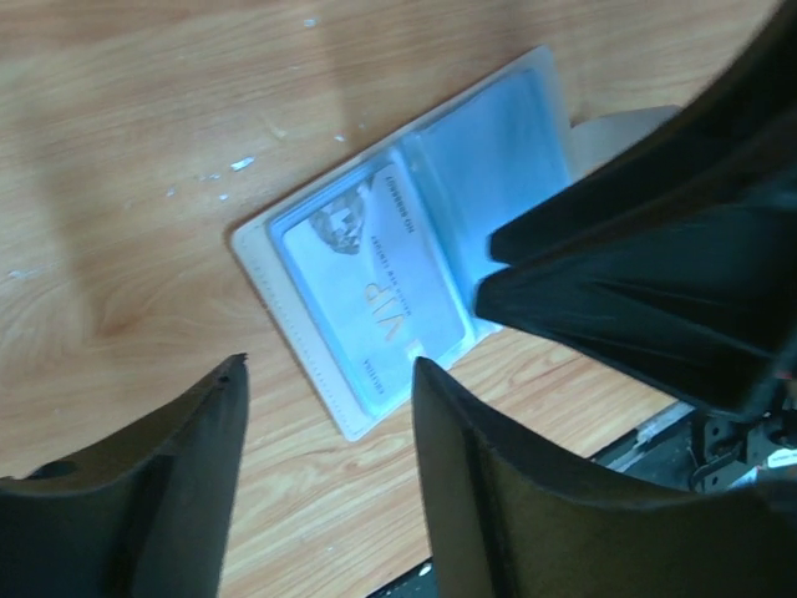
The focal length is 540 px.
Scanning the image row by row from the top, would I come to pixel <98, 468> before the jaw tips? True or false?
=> False
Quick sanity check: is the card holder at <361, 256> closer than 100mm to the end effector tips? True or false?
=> True
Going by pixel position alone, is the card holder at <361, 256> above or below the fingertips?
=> Above
